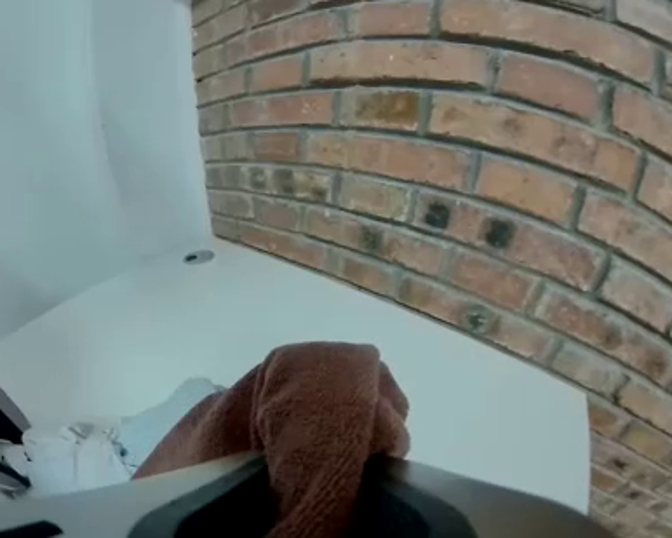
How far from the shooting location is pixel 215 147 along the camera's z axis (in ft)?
1.714

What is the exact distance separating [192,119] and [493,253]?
2.054 feet

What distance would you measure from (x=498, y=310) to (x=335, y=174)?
30.2 centimetres

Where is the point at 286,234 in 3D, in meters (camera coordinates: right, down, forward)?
(-0.093, -0.067, 0.500)

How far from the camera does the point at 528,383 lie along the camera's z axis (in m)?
0.294

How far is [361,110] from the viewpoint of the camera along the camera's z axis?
1.135ft

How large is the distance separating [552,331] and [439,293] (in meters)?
0.163

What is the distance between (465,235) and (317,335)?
23.1 cm

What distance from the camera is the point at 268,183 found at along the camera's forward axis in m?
0.479

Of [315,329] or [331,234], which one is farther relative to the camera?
[331,234]

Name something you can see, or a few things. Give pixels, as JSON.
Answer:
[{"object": "cloth", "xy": [321, 427]}, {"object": "brick wall", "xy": [530, 96]}]

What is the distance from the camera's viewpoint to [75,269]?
0.384 metres

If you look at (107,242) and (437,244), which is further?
(107,242)

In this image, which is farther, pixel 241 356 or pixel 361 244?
pixel 361 244

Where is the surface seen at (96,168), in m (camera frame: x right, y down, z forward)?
(-0.441, -0.218, 0.387)

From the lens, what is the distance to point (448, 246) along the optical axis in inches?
13.64

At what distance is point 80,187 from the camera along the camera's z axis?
1.214 feet

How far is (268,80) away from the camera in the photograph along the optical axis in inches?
15.70
